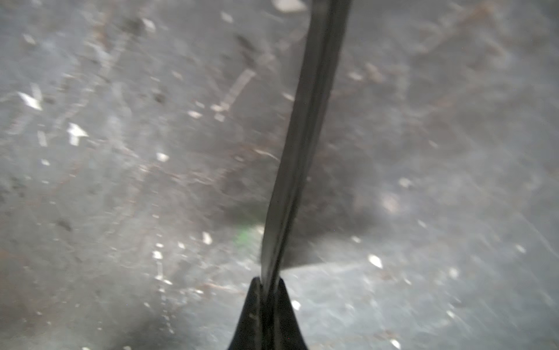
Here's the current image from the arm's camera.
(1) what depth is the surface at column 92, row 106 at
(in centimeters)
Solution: 9 centimeters or so.
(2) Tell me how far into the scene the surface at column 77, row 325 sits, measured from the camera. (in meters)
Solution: Somewhere near 0.16 meters.
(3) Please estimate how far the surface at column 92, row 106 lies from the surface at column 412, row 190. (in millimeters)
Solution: Estimated: 142 millimeters.
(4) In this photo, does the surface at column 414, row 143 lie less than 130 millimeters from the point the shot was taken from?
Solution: yes
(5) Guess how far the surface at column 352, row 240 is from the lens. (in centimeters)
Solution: Somewhere near 9 centimeters.
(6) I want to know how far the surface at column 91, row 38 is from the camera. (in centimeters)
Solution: Somewhere near 8 centimeters.
